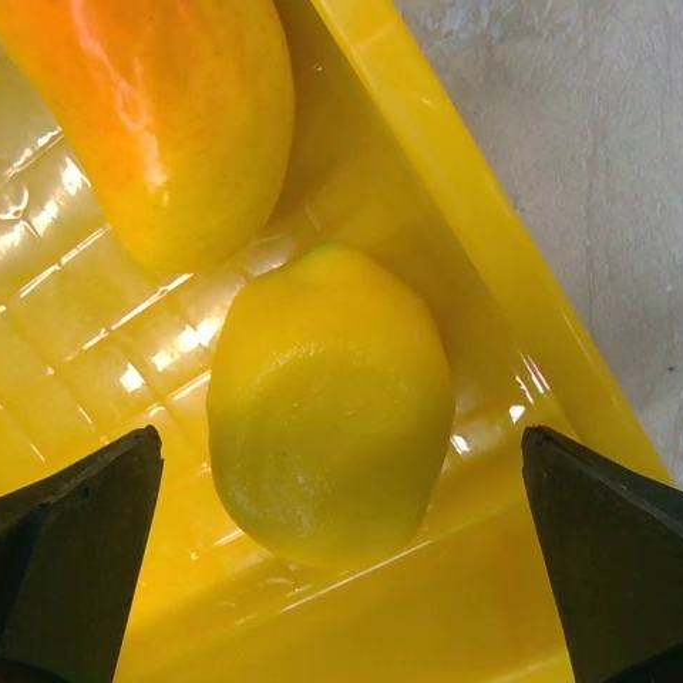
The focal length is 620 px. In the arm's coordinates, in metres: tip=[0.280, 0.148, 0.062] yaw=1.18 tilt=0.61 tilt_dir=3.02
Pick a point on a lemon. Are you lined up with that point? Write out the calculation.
Lemon: at (330, 394)
Where the gripper would land if lowered vertically: (340, 459)
Offset right in the image ≈ -0.001 m
Offset up in the image ≈ 0.020 m
Image right, in the arm's axes = (cos(yaw), sin(yaw)) = (cos(1.18), sin(1.18)) = (0.381, 0.925)
Image up, in the arm's axes = (-sin(yaw), cos(yaw)) = (-0.925, 0.381)
Move = offset right · image right + offset up · image up = -0.001 · (0.381, 0.925) + 0.020 · (-0.925, 0.381) = (-0.019, 0.007) m
New position = tip + move = (0.280, 0.148) + (-0.019, 0.007) = (0.261, 0.155) m
Distance to move = √((-0.019)² + 0.007²) = 0.02025 m
Lined up (within 0.02 m)? 0.02025 ≥ 0.02, so no
